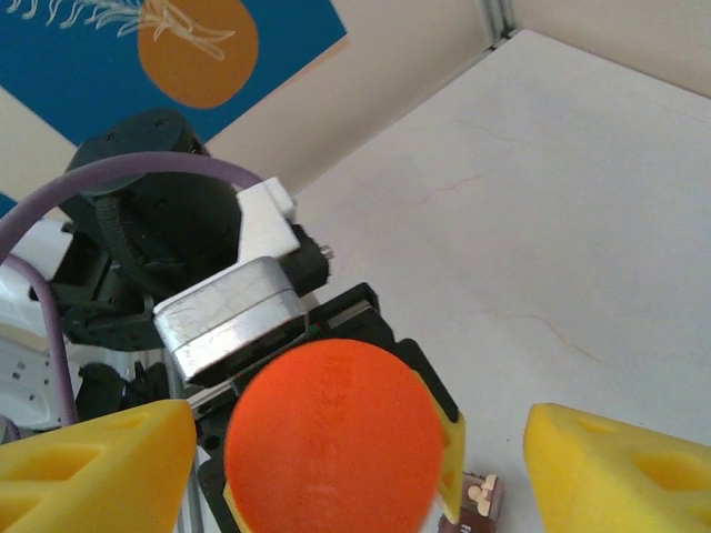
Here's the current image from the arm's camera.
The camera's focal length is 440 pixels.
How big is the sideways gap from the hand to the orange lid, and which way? Left 0.005 m
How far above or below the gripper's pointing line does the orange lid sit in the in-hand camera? Down 0.003 m
